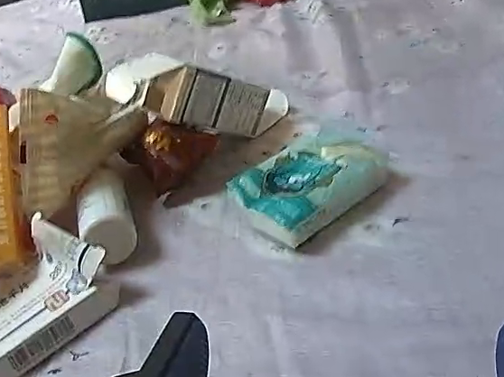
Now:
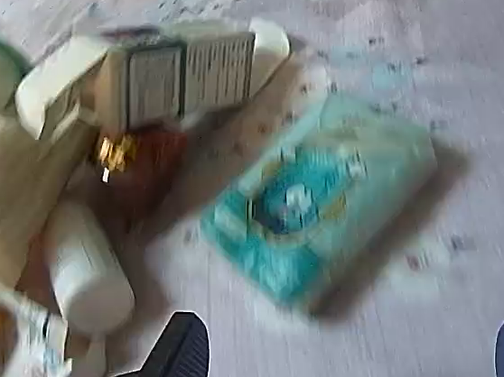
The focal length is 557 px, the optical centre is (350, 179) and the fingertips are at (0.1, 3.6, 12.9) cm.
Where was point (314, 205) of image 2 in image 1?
[311, 178]
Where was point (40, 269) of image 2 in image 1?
[72, 210]
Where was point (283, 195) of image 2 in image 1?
[286, 177]
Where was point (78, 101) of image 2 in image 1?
[145, 94]
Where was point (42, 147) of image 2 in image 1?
[103, 122]
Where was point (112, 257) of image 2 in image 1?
[129, 217]
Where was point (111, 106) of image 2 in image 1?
[175, 103]
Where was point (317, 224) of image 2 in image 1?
[313, 187]
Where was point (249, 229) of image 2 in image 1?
[262, 191]
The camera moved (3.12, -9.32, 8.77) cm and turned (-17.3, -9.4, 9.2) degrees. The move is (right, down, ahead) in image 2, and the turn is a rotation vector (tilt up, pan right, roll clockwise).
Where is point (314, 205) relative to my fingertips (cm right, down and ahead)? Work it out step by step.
Same point in image 1: (311, 178)
Lens distortion: small
Corrected for the turn = (311, 178) rotated by (17.3, 9.4, -9.2) degrees = (390, 4)
Disparity in y = 4 − 205 = -201 px
Pixels from centre = 4 − 179 = -175 px
Depth = (focal length × move down − pixels from centre × move ahead) ÷ disparity = (557 × (-9.32) − (-175) × 8.77) ÷ (-201) = (-5191.24 − (-1534.75)) ÷ (-201) = -3656.49 ÷ (-201) = 18.2 cm
Right of the camera = (x − centre x) × depth ÷ focal length = (314 − 350) × 18.2 ÷ 557 = -1.2 cm
Down from the camera = (y − centre y) × depth ÷ focal length = (205 − 179) × 18.2 ÷ 557 = 0.8 cm
From the fingertips = (right, down, depth) − fingertips = (-1.2, 0.8, 18.2) − (0.1, 3.6, 12.9) = (-1.3, -2.8, 5.3) cm
Between the fingers? no
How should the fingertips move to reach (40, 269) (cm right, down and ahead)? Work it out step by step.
Same point in image 1: (72, 210)
Lens distortion: large, but it mostly cancels out here
Corrected for the turn = (72, 210) rotated by (17.3, 9.4, -9.2) degrees = (170, 79)
Disparity in y = 79 − 269 = -190 px
Pixels from centre = 79 − 179 = -100 px
Depth = (focal length × move down − pixels from centre × move ahead) ÷ disparity = (557 × (-9.32) − (-100) × 8.77) ÷ (-190) = (-5191.24 − (-877)) ÷ (-190) = -4314.24 ÷ (-190) = 22.7 cm
Right of the camera ≈ -14.4 cm
Down from the camera ≈ 4.2 cm
From the fingertips = (right, down, depth) − fingertips = (-14.4, 4.2, 22.7) − (0.1, 3.6, 12.9) = (-14.5, 0.6, 9.8) cm
Between the fingers? no
